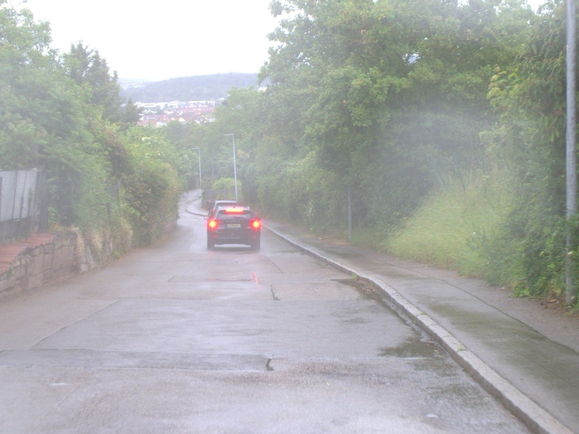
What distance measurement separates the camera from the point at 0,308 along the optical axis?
60.9ft

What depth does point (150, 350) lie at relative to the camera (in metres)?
13.5

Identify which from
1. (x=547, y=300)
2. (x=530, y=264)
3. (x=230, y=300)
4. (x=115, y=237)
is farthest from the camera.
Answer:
(x=115, y=237)

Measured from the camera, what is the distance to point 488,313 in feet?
54.2

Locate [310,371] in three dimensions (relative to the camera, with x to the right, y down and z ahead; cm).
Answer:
(19, 138, 1224)

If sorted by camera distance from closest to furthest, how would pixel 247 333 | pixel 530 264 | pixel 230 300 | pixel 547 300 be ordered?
1. pixel 247 333
2. pixel 547 300
3. pixel 530 264
4. pixel 230 300

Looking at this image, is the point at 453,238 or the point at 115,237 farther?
the point at 115,237

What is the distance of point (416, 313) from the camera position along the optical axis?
17412 mm

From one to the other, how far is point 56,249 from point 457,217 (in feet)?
29.0

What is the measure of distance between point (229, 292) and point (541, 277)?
278 inches

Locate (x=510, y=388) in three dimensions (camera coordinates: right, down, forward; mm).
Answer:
(1666, 1285, 10220)

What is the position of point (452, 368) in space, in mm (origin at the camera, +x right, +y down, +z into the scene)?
(1502, 1387, 12479)

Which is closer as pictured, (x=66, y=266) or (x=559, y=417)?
(x=559, y=417)

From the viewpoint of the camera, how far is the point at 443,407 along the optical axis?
393 inches

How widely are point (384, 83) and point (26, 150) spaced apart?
10239 mm

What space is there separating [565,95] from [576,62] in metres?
0.58

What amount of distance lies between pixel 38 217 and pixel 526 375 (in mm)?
13232

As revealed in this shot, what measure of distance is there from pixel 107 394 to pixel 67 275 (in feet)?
44.6

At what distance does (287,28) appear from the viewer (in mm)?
43811

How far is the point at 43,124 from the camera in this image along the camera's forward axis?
2656 centimetres

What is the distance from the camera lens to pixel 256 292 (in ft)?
75.6

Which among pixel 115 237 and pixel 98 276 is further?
pixel 115 237

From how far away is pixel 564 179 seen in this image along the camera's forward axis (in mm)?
16283
